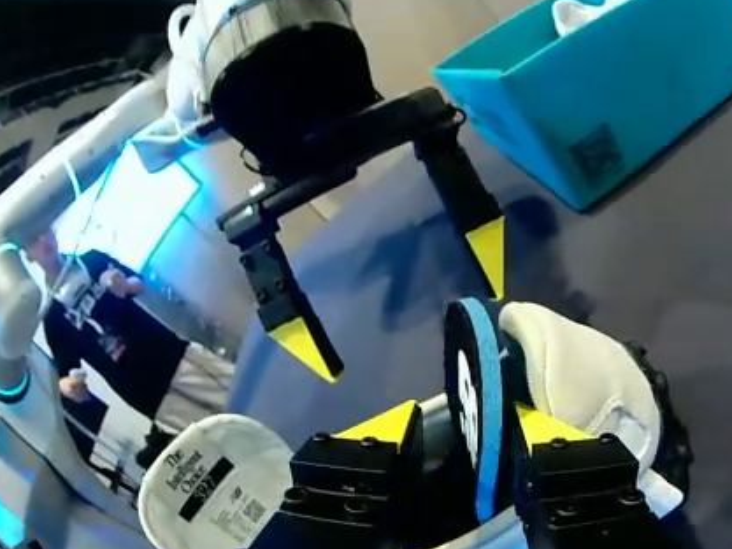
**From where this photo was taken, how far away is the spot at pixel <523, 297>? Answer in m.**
About 0.271 m.

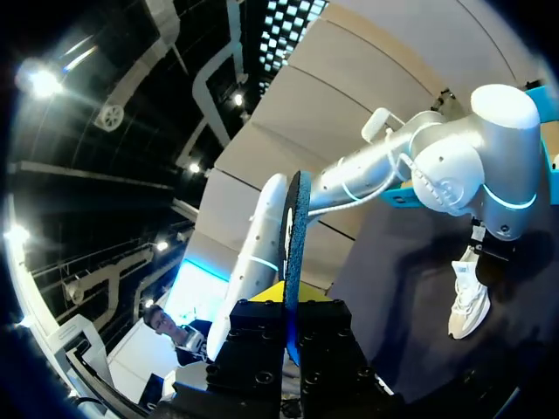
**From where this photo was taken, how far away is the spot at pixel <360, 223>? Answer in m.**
About 1.910 m.

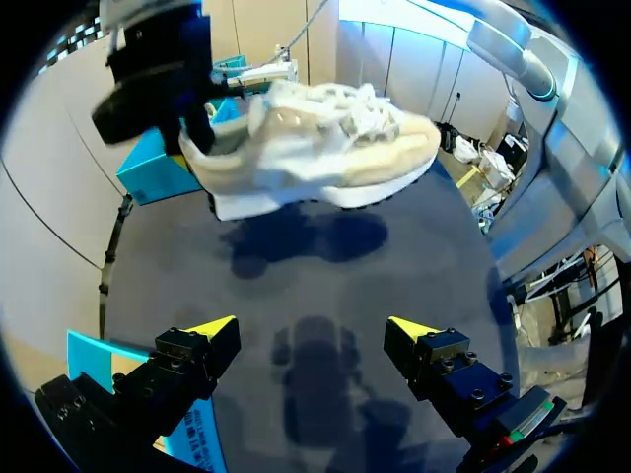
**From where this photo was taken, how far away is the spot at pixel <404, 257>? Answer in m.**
About 0.377 m.

